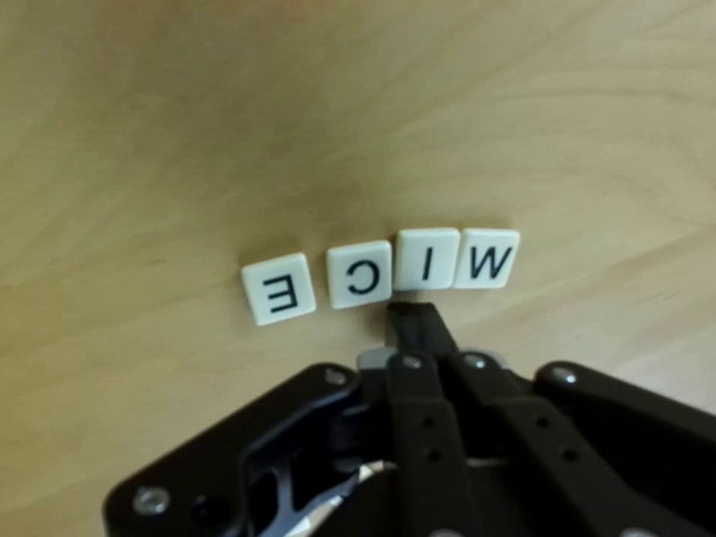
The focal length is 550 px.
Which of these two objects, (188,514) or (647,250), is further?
(647,250)

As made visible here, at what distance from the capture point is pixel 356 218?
15.3 centimetres

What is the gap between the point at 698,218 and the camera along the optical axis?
0.190m

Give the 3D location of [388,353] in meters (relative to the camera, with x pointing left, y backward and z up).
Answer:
(-0.008, -0.151, -0.023)

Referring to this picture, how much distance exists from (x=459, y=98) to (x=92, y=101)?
0.297 feet

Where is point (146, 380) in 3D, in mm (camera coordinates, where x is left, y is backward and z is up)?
(63, -158, -33)

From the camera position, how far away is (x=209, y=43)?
122 millimetres

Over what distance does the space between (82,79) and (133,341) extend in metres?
0.071

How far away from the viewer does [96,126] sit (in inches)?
4.82

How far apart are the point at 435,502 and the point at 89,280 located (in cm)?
10.6

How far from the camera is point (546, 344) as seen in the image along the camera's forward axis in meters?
0.198

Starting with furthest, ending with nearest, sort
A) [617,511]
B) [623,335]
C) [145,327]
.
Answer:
[623,335]
[145,327]
[617,511]

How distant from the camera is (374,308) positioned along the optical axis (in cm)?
17.0

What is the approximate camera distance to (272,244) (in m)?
0.150

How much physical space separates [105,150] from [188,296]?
4.5 cm

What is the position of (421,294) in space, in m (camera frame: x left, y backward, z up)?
(-0.019, -0.172, -0.008)

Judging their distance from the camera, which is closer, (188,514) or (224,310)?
(188,514)

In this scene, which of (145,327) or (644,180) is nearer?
(145,327)

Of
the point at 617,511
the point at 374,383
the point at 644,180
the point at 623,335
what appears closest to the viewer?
the point at 617,511

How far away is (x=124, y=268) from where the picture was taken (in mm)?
140

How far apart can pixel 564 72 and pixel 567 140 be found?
1.9 cm

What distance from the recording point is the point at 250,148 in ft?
0.444

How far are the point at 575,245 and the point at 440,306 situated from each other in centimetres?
4.7
